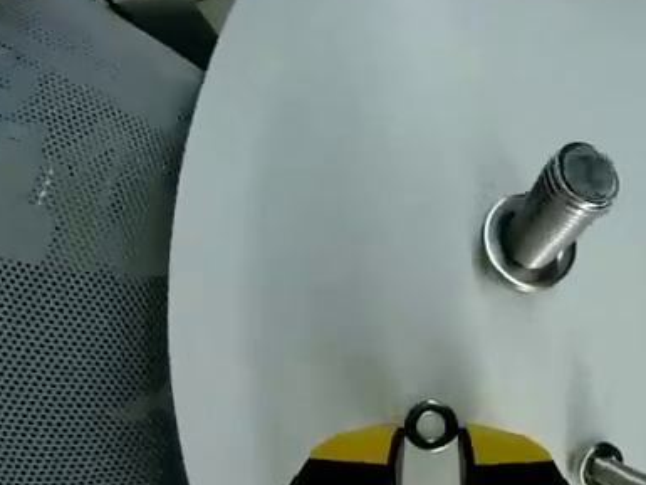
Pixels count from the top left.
Operator: Can you tell me whether point (235, 417) or point (239, 146) is closer to the camera?
Robot: point (235, 417)
Operator: Point (239, 146) from point (353, 141), distance (centimetres)? Just the number.
Robot: 6.2
Operator: Can you tell how far point (353, 141) is from the camera (centimetres)? Just the number.
Robot: 16.3
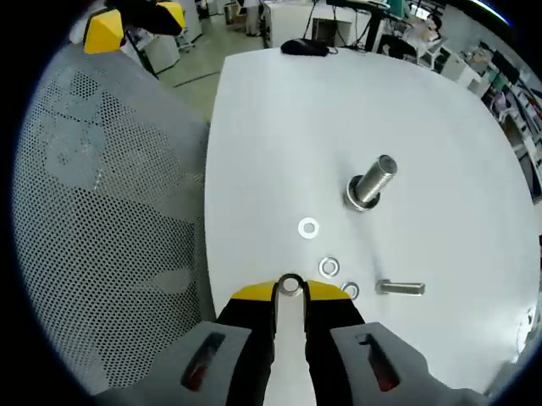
Operator: Point (425, 117) from point (376, 302), distance (centimetres)? Just the number.
Robot: 33.2
Operator: Can you tell how far point (425, 117) is from the camera (centimetres)? Just the number.
Robot: 23.0
